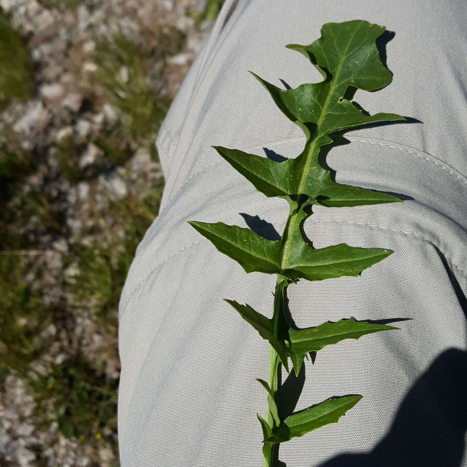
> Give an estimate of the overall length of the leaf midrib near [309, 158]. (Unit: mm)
My estimate is 123 millimeters.
